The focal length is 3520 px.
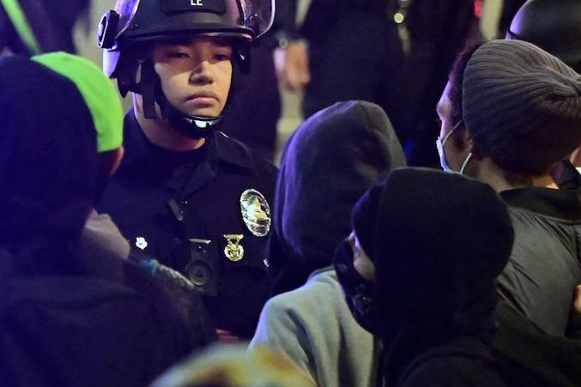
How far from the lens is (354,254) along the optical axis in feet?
20.8

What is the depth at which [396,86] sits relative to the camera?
46.5 ft

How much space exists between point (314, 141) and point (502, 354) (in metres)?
1.31

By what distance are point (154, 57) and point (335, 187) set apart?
161 centimetres

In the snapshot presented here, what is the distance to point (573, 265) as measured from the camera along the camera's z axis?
712 centimetres

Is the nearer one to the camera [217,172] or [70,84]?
[70,84]

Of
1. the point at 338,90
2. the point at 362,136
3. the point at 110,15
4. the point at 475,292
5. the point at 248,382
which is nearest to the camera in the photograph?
the point at 248,382

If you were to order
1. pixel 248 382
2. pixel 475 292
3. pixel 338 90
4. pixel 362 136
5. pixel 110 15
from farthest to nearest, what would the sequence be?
1. pixel 338 90
2. pixel 110 15
3. pixel 362 136
4. pixel 475 292
5. pixel 248 382

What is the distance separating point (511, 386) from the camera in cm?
616

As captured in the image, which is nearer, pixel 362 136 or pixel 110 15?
pixel 362 136

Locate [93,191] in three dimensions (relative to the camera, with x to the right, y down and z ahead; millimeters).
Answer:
(-356, -3, 6346)

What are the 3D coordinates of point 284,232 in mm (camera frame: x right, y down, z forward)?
(-13, 83, 7394)

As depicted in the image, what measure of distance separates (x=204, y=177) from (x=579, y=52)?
97cm

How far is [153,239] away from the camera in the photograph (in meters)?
8.46

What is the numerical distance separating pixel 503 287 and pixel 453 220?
0.94 meters

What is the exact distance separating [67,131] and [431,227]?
679 millimetres

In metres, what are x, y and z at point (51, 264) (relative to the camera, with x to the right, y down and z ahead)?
(-0.42, 0.13, 6.19)

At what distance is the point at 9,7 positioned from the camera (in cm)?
1259

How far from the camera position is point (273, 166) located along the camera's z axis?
9.16m

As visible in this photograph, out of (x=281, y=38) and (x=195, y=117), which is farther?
(x=281, y=38)

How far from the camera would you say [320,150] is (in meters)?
7.34

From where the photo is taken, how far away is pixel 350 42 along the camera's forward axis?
14275 mm

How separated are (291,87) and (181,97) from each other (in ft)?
19.3
